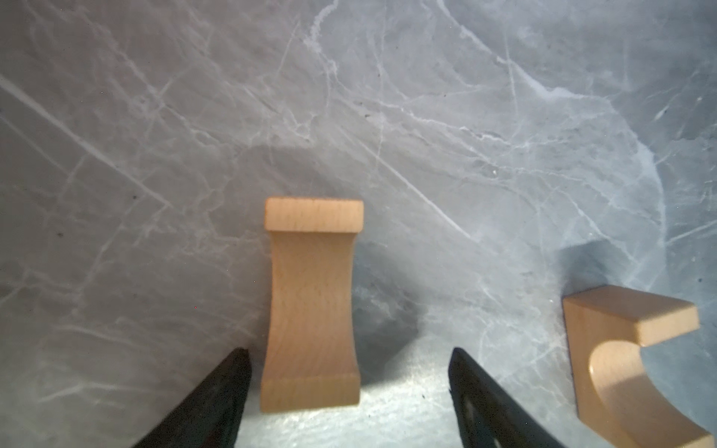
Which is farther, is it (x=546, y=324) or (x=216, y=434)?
(x=546, y=324)

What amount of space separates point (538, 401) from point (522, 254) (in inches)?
2.64

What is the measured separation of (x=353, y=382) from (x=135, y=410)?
85mm

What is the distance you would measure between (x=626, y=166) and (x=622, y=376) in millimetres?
96

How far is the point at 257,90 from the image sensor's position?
0.101 meters

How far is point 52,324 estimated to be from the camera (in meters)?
0.089

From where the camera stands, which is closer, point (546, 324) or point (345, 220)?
point (345, 220)

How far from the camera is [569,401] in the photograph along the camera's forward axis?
0.124 m

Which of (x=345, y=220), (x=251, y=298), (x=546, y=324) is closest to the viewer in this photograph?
(x=345, y=220)

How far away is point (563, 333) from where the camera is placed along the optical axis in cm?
12.3

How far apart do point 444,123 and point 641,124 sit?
0.112 meters

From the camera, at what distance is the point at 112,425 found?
0.092 meters

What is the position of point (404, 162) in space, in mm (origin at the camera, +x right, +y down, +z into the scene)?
(24, -23, 111)

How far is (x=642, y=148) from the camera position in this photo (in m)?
0.132

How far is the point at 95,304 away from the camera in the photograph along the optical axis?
3.60 inches

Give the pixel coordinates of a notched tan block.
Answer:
(312, 306)

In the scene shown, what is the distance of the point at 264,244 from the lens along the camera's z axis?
10.1cm

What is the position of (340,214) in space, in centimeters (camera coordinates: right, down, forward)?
(-0.3, -0.1, 7.6)
